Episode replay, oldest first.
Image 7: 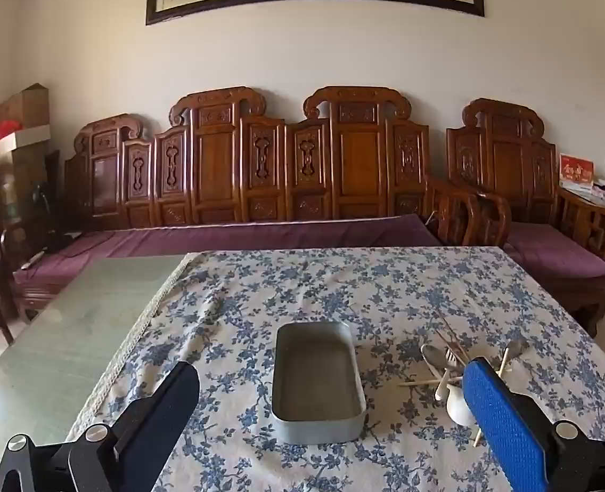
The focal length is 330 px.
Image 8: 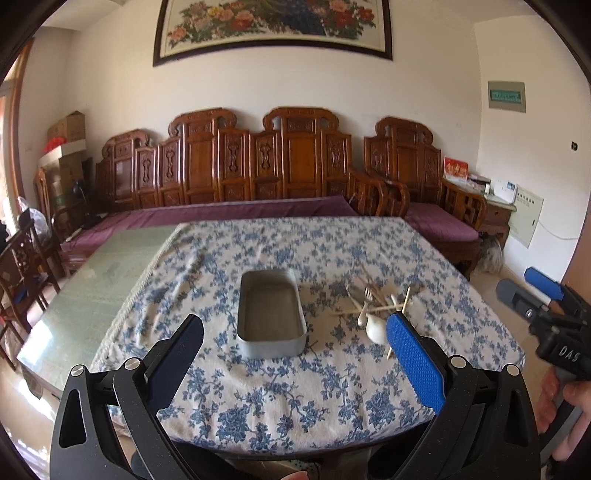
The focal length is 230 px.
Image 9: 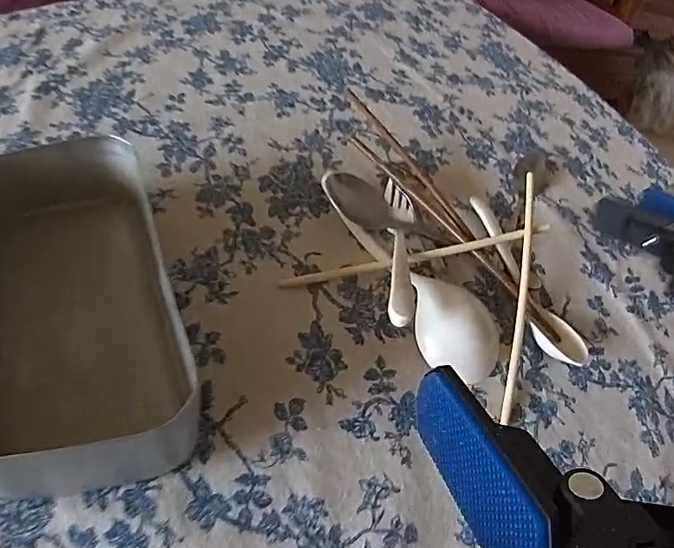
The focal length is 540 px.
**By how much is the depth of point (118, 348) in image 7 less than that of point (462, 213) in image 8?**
722 millimeters

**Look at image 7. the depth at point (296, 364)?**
523 millimeters

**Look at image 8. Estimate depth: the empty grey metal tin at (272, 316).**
470 millimeters

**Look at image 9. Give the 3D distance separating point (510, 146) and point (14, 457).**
448 millimeters

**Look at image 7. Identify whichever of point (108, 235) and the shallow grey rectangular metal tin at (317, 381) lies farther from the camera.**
point (108, 235)

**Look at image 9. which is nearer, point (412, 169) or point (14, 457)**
point (14, 457)

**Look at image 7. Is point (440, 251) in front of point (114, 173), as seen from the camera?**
yes

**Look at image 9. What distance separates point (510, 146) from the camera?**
464 millimeters

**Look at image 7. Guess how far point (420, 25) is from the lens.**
1328 millimeters

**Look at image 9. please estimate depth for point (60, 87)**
438 millimeters

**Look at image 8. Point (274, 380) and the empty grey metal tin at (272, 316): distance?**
154 millimeters

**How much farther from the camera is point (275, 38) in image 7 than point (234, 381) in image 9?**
1140 millimeters

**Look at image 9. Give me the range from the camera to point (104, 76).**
457 millimeters

